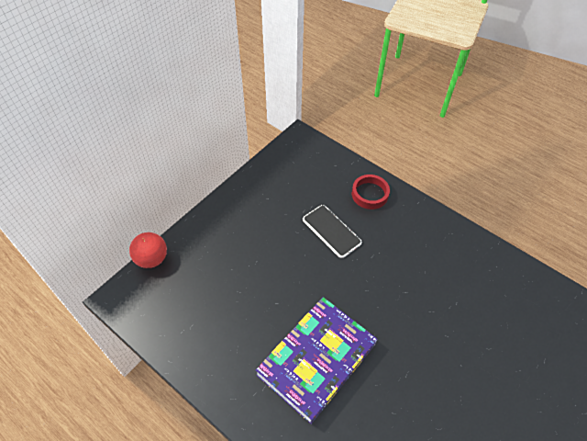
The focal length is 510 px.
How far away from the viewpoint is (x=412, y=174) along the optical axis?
8.268 feet

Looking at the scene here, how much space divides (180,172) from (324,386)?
815mm

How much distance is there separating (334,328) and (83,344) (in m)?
1.357

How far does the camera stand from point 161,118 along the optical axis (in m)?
1.324

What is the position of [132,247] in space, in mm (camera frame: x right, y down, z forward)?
(-350, 59, 1105)

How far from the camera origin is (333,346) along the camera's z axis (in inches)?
39.92

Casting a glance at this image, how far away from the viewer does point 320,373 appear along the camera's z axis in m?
0.983

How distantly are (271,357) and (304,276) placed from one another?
213 mm

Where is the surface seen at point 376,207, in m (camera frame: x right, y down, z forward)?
(0.205, -0.033, 1.244)

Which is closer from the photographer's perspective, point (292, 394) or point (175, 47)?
point (292, 394)

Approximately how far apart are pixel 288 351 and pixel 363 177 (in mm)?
492

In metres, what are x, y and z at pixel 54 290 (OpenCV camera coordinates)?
(-0.636, 0.187, 1.354)

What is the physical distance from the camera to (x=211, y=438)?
1.806 m

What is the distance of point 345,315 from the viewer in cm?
105.3

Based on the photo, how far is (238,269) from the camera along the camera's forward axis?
1149mm

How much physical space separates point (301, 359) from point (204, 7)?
2.810ft

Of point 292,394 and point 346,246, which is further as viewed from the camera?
point 346,246

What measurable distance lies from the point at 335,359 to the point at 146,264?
45.5 centimetres

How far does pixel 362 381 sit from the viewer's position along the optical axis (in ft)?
3.296

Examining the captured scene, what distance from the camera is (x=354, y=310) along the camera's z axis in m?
1.093
